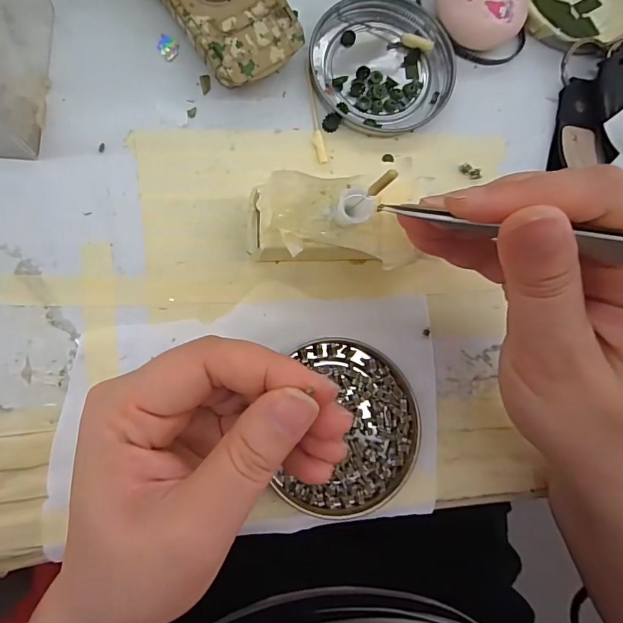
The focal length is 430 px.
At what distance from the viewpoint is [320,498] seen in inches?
8.29

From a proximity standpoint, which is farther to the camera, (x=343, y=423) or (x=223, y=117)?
(x=223, y=117)

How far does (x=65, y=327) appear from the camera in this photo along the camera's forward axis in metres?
0.193

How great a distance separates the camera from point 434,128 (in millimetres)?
239

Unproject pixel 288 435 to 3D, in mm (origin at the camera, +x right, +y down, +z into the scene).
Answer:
(-9, 38, 139)

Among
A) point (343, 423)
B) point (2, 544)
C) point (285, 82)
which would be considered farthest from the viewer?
point (285, 82)

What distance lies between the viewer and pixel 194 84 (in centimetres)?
21.2

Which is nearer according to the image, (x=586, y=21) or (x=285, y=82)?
(x=285, y=82)

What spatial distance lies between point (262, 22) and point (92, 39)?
9.3 centimetres

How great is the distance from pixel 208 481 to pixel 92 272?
0.122 metres

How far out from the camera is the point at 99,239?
0.198 metres

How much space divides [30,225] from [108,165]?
49 mm

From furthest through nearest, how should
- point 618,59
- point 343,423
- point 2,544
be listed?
point 618,59 > point 2,544 > point 343,423

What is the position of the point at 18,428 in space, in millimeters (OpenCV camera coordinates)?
(-137, 54, 186)

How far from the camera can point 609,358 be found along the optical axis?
0.509 ft

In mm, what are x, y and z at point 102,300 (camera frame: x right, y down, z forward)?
(-104, -6, 197)

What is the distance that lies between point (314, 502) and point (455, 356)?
10.1 cm

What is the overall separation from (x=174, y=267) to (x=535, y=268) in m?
0.152

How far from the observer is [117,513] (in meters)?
0.132

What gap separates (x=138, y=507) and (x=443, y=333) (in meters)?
0.165

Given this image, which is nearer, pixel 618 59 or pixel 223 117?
pixel 223 117

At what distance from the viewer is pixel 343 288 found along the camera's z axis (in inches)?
8.85

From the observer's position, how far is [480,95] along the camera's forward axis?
0.814 feet
